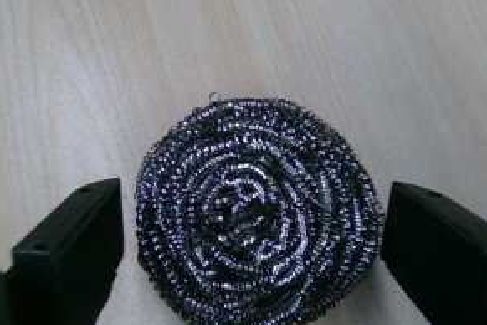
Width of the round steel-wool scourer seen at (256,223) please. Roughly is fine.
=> 2 in
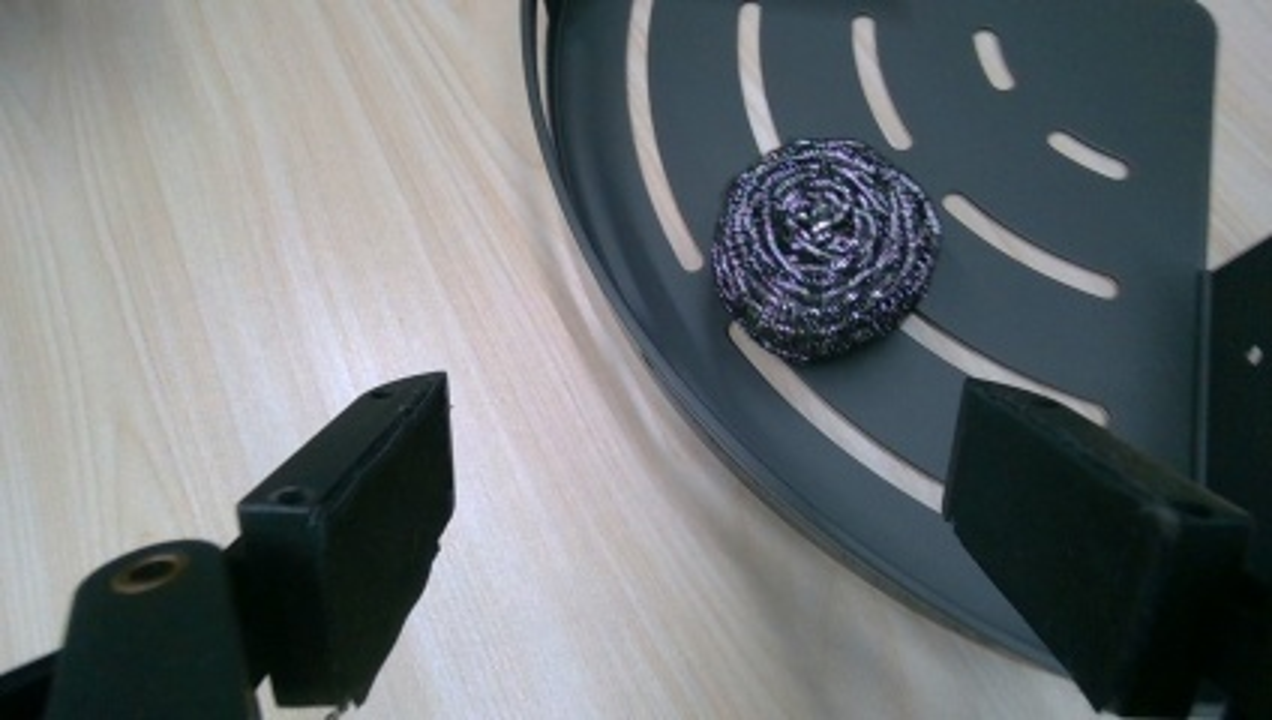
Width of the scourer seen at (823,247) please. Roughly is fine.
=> 2 in
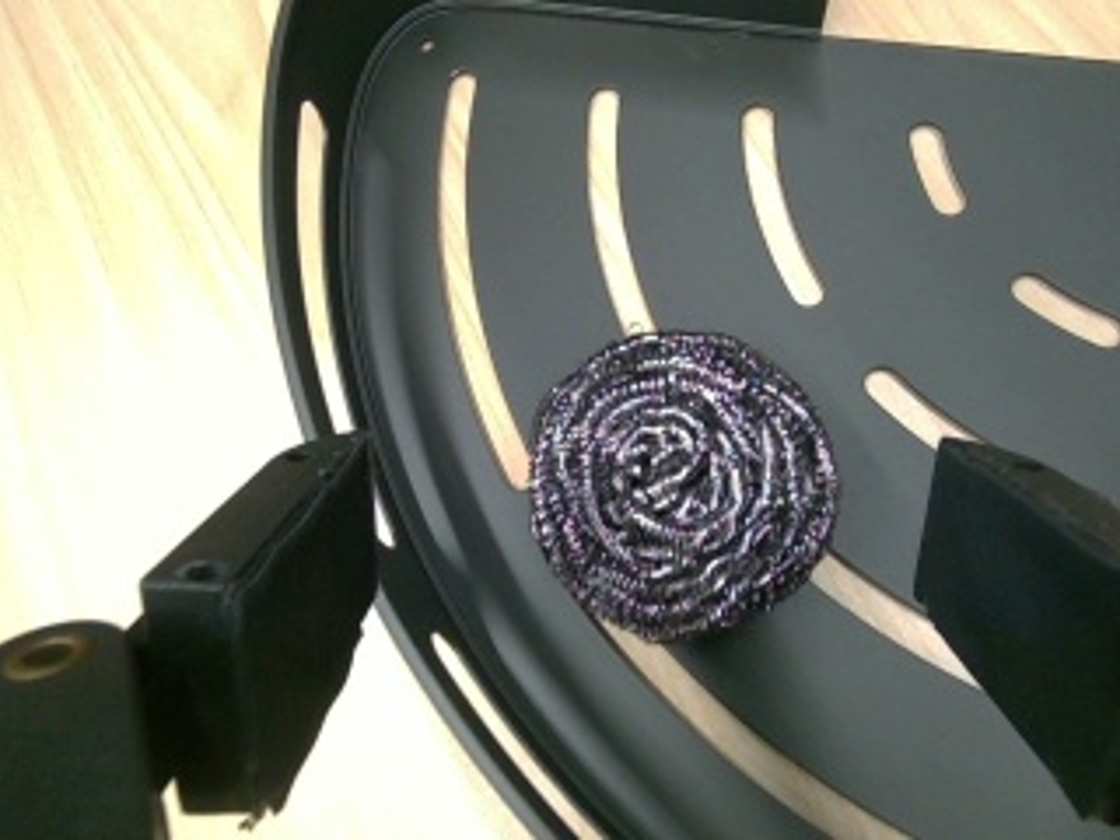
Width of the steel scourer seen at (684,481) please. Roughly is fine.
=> 2 in
